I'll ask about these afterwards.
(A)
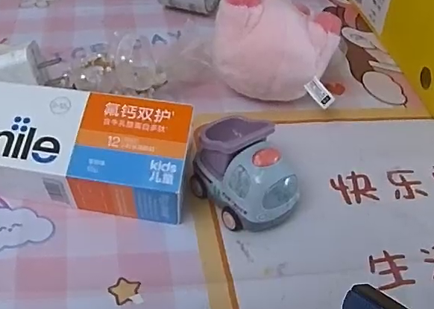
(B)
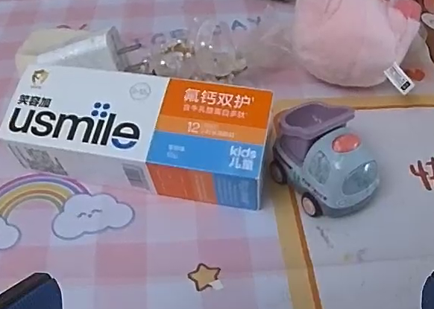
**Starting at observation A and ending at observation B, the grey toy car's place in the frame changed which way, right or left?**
Right.

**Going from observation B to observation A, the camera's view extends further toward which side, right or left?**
Right.

